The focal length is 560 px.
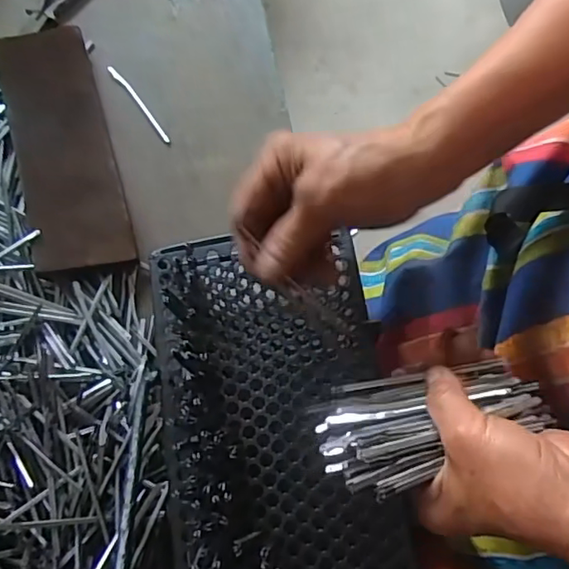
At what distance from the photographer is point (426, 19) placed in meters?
1.167

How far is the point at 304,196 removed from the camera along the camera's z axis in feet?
0.994

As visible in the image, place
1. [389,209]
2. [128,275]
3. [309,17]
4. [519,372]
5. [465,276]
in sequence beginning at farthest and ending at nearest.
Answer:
[309,17] > [128,275] > [465,276] > [519,372] > [389,209]

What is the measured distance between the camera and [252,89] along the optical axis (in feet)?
1.723

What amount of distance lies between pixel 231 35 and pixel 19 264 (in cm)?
29.7

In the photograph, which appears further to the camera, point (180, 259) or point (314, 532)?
point (180, 259)

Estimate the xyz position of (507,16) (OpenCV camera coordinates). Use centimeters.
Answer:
(44.6, -53.7, 110.7)

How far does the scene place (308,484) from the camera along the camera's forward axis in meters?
0.355

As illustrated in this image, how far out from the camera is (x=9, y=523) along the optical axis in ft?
1.229

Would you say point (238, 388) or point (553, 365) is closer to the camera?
point (553, 365)

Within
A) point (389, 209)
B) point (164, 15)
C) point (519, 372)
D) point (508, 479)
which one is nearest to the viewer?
point (508, 479)

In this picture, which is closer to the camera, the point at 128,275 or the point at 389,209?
the point at 389,209

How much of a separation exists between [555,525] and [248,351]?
20.5cm

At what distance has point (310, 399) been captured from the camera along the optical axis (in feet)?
1.208

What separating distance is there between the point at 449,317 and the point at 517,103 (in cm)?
17.3

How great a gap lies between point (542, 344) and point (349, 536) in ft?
0.538

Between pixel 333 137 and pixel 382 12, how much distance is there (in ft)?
3.333

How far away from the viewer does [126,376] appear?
1.453 feet

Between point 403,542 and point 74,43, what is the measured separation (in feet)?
1.706

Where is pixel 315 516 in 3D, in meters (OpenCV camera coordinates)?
(0.019, 0.143, 0.349)

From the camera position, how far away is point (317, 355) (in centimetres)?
37.6

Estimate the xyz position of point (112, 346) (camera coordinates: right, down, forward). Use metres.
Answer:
(-0.142, 0.051, 0.462)

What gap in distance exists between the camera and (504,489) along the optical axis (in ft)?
0.860
